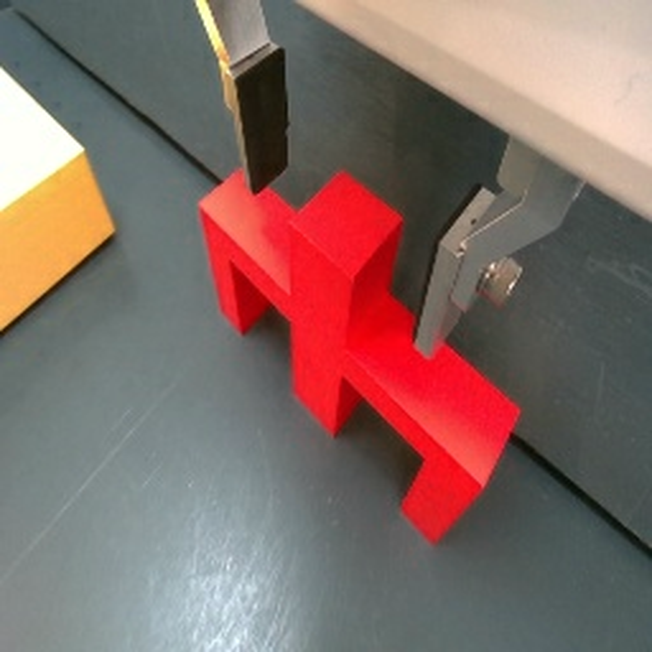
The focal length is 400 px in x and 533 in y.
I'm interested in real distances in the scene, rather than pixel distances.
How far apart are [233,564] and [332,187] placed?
5.39 inches

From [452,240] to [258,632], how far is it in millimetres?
150

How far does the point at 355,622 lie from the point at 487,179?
0.563ft

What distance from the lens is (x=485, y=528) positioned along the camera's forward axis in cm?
19.8

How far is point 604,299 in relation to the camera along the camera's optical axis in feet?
0.555

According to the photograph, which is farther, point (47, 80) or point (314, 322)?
point (47, 80)

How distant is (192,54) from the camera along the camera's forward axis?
0.290 m

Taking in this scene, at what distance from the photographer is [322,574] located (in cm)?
18.6

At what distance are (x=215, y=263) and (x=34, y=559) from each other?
5.35 inches

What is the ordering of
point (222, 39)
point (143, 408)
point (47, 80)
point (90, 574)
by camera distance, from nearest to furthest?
point (222, 39), point (90, 574), point (143, 408), point (47, 80)

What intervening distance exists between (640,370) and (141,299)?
0.266 meters

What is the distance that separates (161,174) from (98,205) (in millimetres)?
64

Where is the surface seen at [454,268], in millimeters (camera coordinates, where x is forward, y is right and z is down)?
(114, 39, -12)

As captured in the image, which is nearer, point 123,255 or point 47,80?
point 123,255

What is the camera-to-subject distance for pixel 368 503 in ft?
0.660

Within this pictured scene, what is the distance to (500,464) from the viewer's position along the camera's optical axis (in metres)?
0.213

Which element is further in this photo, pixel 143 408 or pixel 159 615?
pixel 143 408

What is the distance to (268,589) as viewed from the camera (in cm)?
18.2

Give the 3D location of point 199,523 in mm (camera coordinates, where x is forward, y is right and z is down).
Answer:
(194, -58, 73)

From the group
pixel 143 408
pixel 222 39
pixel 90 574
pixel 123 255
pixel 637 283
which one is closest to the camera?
pixel 222 39

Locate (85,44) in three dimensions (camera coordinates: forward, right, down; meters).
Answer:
(0.351, -0.209, -0.189)

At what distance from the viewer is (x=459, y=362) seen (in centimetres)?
16.0

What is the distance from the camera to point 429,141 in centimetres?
20.2
